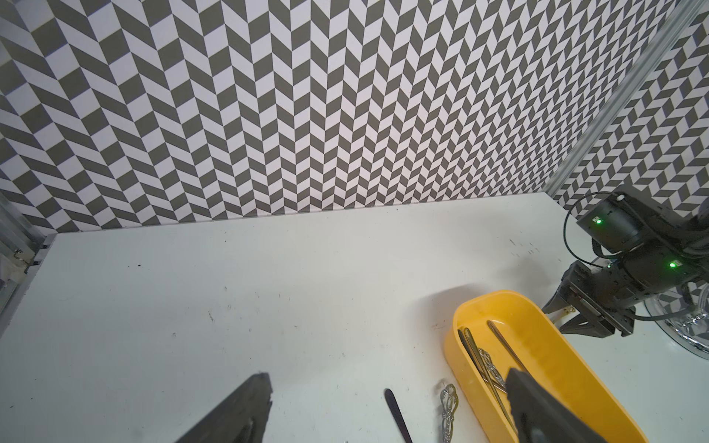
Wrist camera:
How long would a straight line from pixel [525, 382] to pixel [400, 331] be (inches)? Number only.
12.4
What depth would a depth sensor at the camera report for pixel [102, 137] (inches)? Number only.
12.9
I need to know: is pixel [506, 213] over 10 inches from the camera? Answer yes or no.
yes
Which is closer to the camera if you compare pixel [543, 131] and pixel [400, 331]?
pixel [400, 331]
In this image, is pixel [525, 382] over 2 inches away from the camera? Answer yes or no.
yes
From the camera's viewpoint, is pixel [331, 270] closer in than pixel [274, 39]? Answer yes or no.
no
Pixel [506, 213] to pixel [543, 131], how far (inches)? Number only.
8.4
What's the length of the vector from pixel [331, 270] to pixel [274, 39] (inches)? Number only.
12.8
